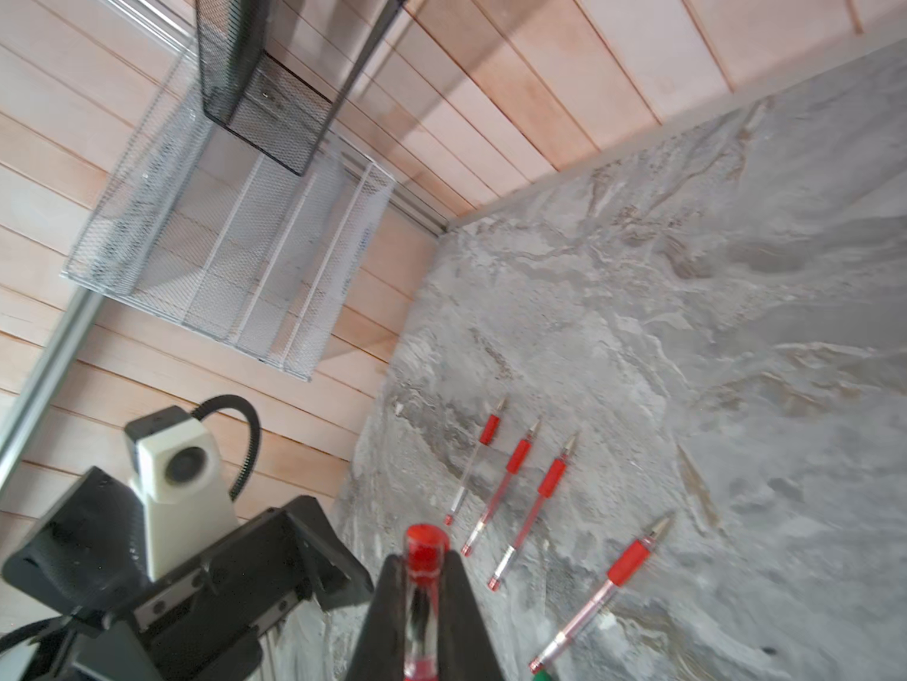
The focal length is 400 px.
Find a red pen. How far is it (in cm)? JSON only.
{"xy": [558, 466], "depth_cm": 31.9}
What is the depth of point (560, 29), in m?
0.39
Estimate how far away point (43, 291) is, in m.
0.54
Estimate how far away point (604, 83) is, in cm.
41.5
